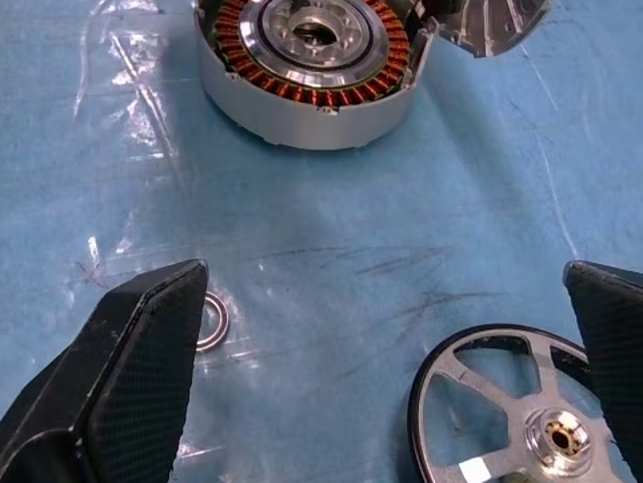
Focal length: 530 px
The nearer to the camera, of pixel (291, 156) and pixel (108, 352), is pixel (108, 352).
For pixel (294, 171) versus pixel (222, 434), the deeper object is pixel (294, 171).
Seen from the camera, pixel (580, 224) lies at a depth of 21.6 cm.
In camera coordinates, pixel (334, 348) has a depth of 17.4 cm.
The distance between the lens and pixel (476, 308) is 18.9 cm.
